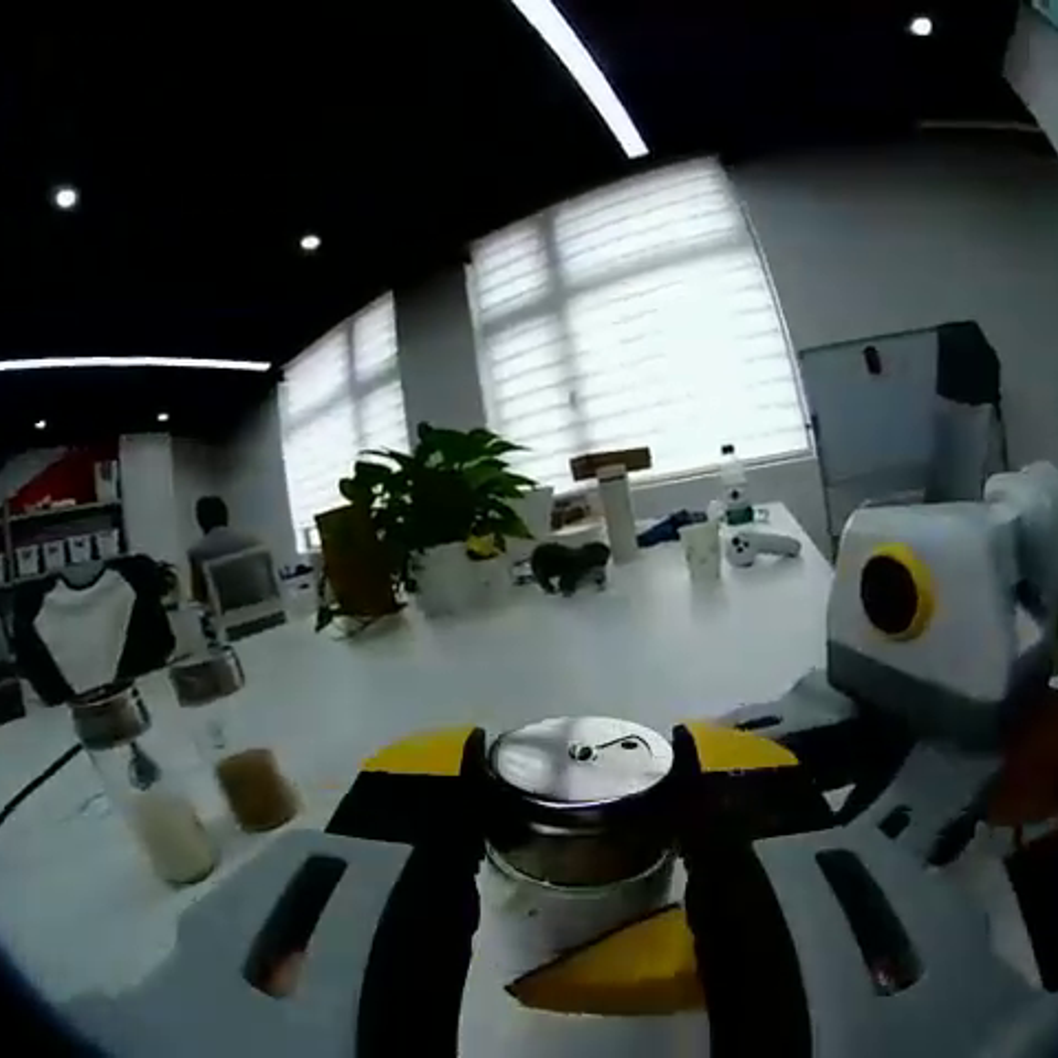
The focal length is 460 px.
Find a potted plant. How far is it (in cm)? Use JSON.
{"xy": [439, 497], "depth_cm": 82.6}
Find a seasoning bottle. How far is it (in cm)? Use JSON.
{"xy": [208, 682], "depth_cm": 20.0}
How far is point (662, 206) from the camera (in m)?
2.083
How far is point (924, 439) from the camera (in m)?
1.504
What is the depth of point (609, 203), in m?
2.194
